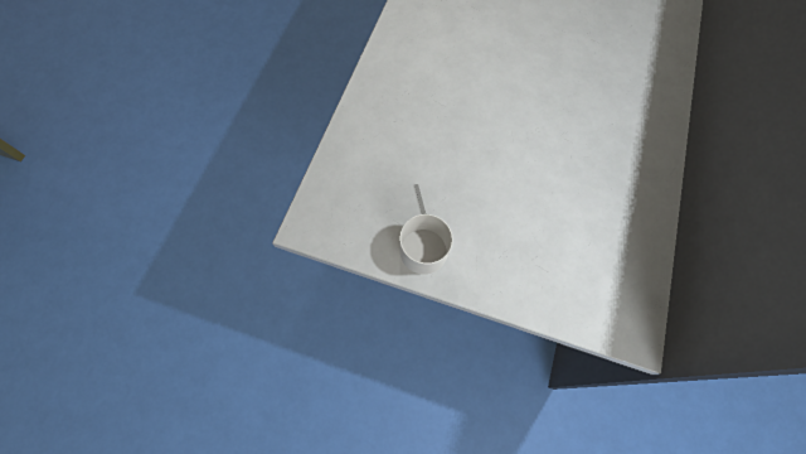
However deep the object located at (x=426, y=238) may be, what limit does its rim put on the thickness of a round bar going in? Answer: roughly 105 millimeters
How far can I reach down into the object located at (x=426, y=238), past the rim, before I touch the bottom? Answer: roughly 81 millimeters
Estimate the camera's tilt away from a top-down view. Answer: roughly 21°
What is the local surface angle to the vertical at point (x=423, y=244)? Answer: roughly 90°
